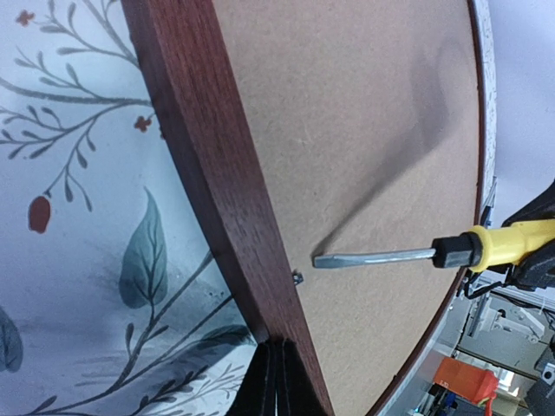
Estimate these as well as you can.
Give the depth of the surface at (319, 67) relative to the camera. Answer in a sentence. -> Its depth is about 8.7 cm.
From the camera, how far is the surface at (68, 121)? Tell me briefly. -> 5.2 cm from the camera.
Depth of the surface at (440, 24) from the viewer? Tell me briefly. -> Looks like 15.4 cm.
what is distance of the surface at (250, 283) to the camera
Answer in a sentence. -> The camera is 7.6 cm from the surface at (250, 283).
Estimate how far from the lens the surface at (354, 61) is. Answer in a sentence. -> That's 9.8 cm.
The surface at (160, 129) to the surface at (250, 283), how far? Tell me briefly. -> 4.6 cm
From the surface at (354, 61), how far is the surface at (186, 45)? Tell me briefly. -> Close to 6.9 cm.
I want to know how far the surface at (186, 45) is from the camera. Tell me briefly. -> 5.2 cm from the camera.
